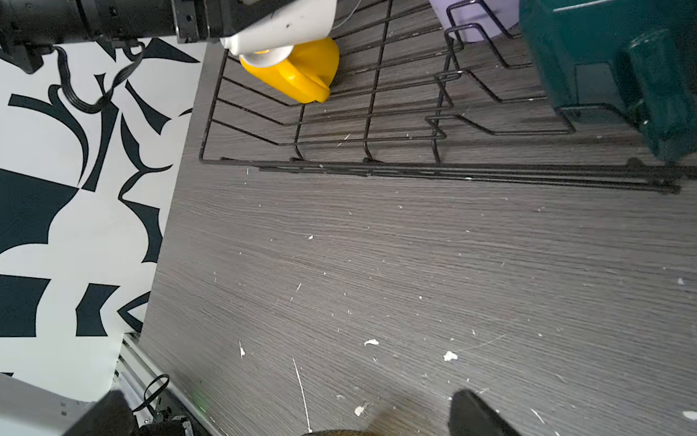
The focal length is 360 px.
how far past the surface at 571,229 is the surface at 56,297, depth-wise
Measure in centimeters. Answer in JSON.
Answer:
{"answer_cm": 29.5}
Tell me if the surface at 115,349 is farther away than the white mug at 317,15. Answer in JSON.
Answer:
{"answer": true}
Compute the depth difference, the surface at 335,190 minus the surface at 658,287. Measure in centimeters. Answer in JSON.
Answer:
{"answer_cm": 16.9}
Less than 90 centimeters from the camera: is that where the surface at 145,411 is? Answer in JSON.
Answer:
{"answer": true}
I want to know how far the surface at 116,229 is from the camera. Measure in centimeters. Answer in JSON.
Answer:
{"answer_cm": 64.4}
